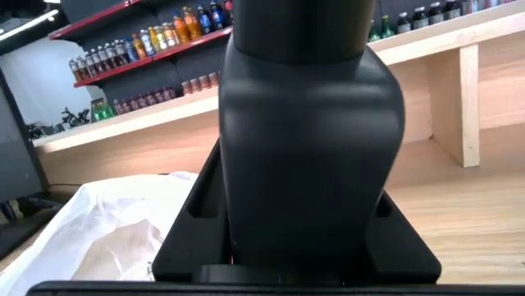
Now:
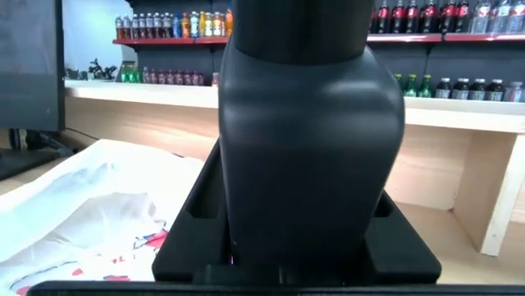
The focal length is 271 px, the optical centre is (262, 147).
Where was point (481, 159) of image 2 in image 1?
[439, 81]
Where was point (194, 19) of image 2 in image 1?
[144, 37]
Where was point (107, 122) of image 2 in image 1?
[90, 165]
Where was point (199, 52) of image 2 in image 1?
[162, 67]
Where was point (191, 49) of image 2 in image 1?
[153, 67]
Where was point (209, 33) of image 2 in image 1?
[164, 45]
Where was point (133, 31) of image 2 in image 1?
[90, 69]
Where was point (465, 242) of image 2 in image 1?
[449, 162]
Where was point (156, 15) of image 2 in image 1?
[106, 45]
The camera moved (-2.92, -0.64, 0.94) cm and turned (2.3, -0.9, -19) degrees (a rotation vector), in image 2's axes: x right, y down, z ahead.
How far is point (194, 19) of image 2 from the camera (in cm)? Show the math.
Match in image 1: (144, 37)
Lens distortion: small
Corrected for the turn = (144, 37) rotated by (-2.3, 0.9, 19) degrees = (190, 19)
Parallax in x = 190 - 194 = -4 px, too small to triangulate
Depth ~ 186.6 cm
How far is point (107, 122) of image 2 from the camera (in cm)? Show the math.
Match in image 1: (90, 165)
Lens distortion: small
Corrected for the turn = (90, 165) rotated by (-2.3, 0.9, 19) degrees = (98, 120)
Parallax in x = 98 - 107 = -9 px, too small to triangulate
Depth ~ 64.4 cm
